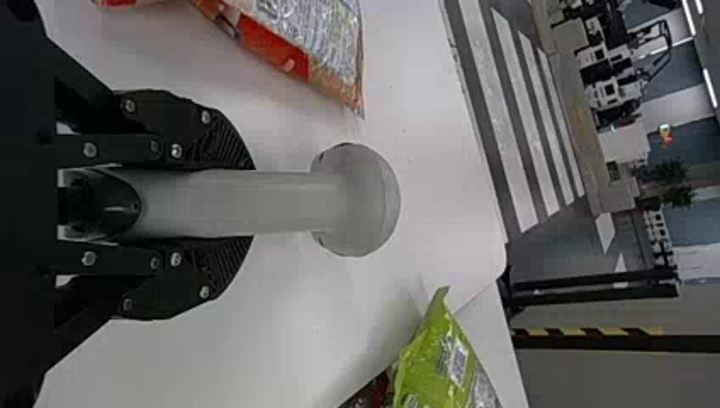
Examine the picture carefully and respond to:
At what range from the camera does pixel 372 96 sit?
39.5 cm

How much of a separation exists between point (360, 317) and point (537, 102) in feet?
15.81

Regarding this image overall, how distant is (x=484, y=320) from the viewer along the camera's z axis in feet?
1.90

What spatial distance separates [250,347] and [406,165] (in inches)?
10.05

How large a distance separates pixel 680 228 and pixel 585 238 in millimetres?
10057

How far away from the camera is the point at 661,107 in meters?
11.86

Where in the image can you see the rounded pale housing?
(360, 201)

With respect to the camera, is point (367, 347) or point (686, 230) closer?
point (367, 347)

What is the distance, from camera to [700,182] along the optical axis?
1137.6 cm

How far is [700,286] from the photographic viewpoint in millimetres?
2186

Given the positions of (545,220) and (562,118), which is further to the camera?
(562,118)

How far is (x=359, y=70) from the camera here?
1.081 ft

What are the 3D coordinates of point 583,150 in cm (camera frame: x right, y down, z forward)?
(351.0, -83.9, 591.8)

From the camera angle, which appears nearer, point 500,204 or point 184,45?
point 184,45

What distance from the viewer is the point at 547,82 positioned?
5.25 meters

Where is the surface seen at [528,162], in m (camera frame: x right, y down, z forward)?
(1.585, -0.389, 3.574)

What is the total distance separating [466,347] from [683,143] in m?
15.16

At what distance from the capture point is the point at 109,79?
0.20 m
